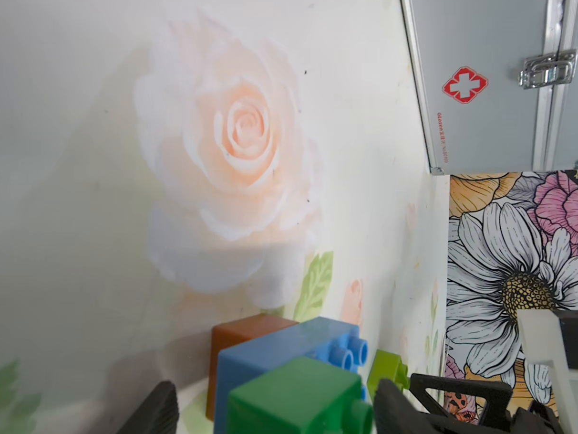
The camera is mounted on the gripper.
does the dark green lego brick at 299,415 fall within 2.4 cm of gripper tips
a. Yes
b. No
b
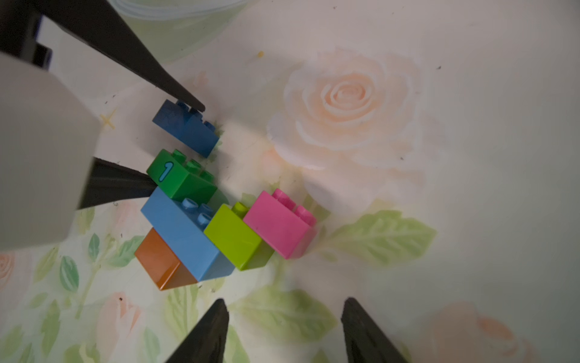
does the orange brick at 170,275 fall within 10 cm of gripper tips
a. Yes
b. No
a
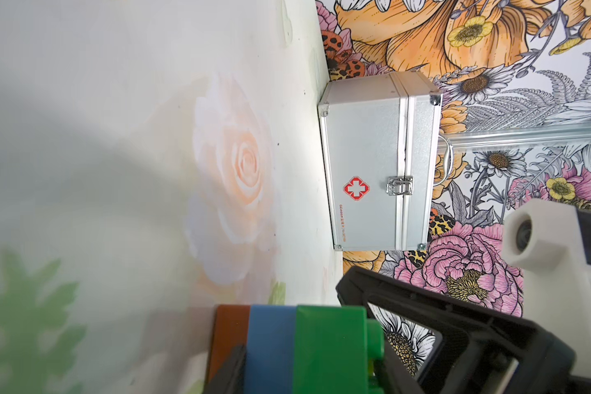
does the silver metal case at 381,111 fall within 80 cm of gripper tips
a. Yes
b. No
a
